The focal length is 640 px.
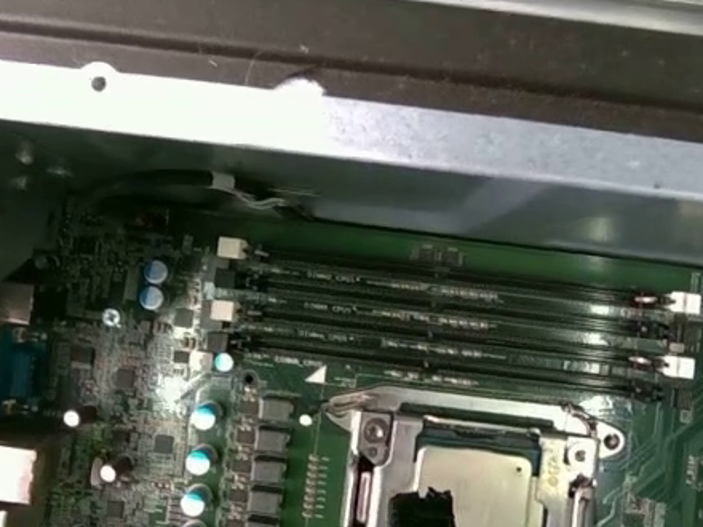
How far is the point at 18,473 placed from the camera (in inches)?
7.38

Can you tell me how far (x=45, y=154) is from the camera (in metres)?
0.155

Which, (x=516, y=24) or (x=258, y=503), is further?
(x=258, y=503)

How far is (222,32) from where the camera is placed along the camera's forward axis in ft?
0.233

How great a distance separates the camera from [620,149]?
0.235ft

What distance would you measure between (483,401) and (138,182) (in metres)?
0.132

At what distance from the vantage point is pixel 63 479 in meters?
0.215

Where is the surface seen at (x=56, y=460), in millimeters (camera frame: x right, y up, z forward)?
(-100, -67, 211)

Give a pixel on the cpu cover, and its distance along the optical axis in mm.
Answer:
(574, 465), 211 mm

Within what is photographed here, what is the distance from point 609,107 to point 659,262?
0.161m

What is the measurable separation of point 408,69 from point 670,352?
6.80 inches

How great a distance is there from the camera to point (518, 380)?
0.217m

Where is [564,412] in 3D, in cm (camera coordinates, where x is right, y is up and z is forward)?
(7.3, -5.1, 21.6)

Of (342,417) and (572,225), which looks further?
(342,417)

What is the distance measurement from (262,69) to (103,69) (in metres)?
0.018

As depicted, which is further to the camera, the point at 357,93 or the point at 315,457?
the point at 315,457

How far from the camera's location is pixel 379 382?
218 millimetres

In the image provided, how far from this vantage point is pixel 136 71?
72 mm
